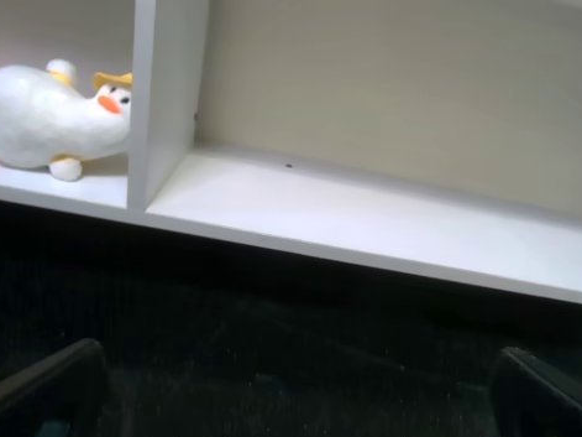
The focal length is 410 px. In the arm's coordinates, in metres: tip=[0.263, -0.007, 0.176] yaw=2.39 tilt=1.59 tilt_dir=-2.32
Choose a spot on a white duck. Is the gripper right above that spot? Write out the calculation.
White duck: pixel (36, 118)
Going straight down, the gripper lands: below the picture
Error right in the picture: about -0.190 m
Error up in the picture: about 0.215 m
Picture right, in the arm's axes = (cos(yaw), sin(yaw)) = (cos(2.39), sin(2.39)) = (-0.731, 0.683)
Picture up, in the arm's axes = (-sin(yaw), cos(yaw)) = (-0.683, -0.731)
Move = error right * picture right + error up * picture up = -0.190 * (-0.731, 0.683) + 0.215 * (-0.683, -0.731) = (-0.008, -0.287) m
New position = tip + move = (0.263, -0.007) + (-0.008, -0.287) = (0.255, -0.294) m
Length of the move = sqrt((-0.008)^2 + (-0.287)^2) = 0.287 m
Lined up (within 0.02 m)? 0.287 >= 0.02, so no
